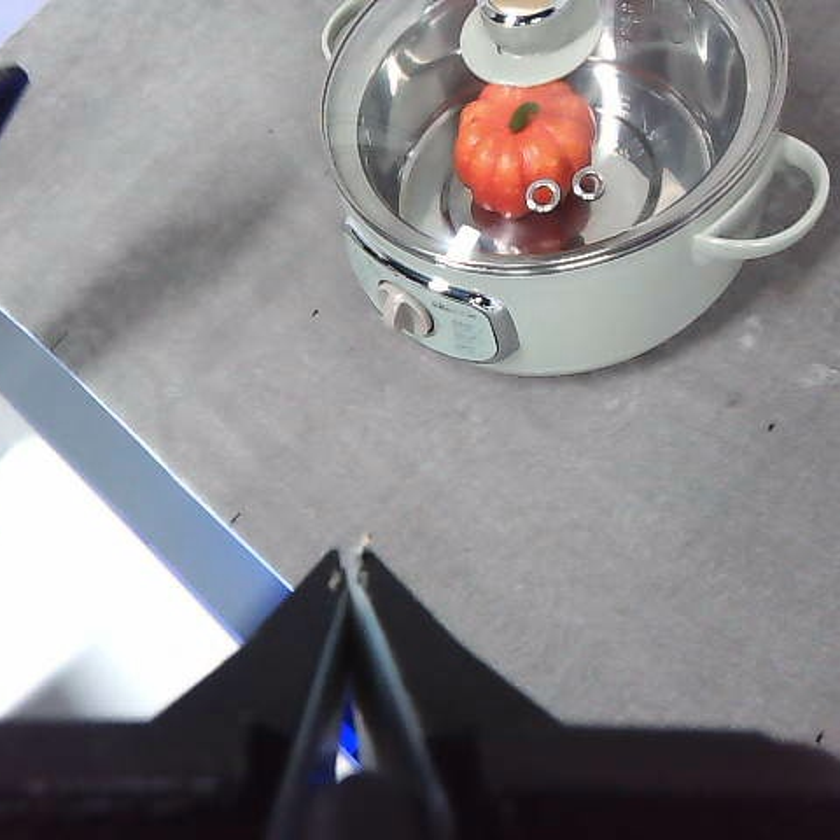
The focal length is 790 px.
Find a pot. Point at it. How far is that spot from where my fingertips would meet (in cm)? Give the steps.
Where the fingertips would meet: pixel (349, 569), depth ≈ 13.4 cm
Pot: pixel (578, 287), depth ≈ 38.8 cm
Ahead = object depth − fingertip depth = 38.8 − 13.4 = 25.4 cm
Right of the fingertips ≈ 11.2 cm
Down from the fingertips ≈ -9.0 cm
Total distance = √(ahead² + right² + down²) = √(25.4² + 11.2² + (-9.0)²) = 29.2 cm
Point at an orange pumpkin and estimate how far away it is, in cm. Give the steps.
Position in the image: (524, 135)
Edges: (455, 153), (592, 145)
Size in the image = √((592 − 455)² + (153 − 145)²) = 137 px
True size ≈ 7.7 cm
Depth = focal length × true size / size in the image = 790 × 7.7 / 137 = 44.4 cm
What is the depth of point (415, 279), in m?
0.418
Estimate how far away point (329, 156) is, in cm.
45.0
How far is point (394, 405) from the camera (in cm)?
52.2
